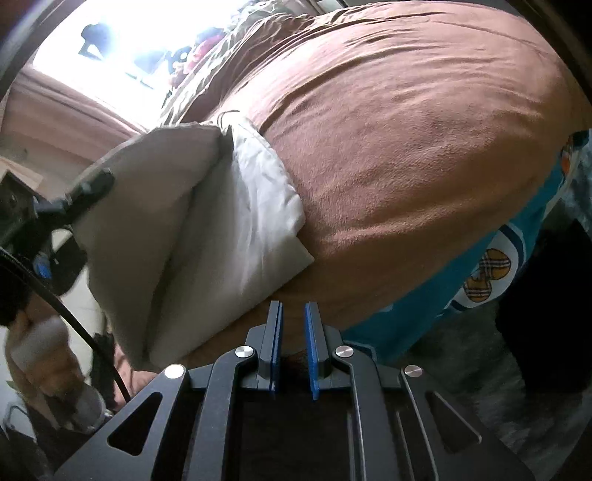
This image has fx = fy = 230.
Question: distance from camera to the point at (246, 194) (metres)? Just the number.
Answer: 0.210

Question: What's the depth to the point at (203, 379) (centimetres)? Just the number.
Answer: 6.7

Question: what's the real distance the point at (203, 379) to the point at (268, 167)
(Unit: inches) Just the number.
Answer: 7.2

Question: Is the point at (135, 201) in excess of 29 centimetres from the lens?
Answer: no

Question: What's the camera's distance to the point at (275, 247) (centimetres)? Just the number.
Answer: 16.8

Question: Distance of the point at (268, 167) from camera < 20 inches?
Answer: yes

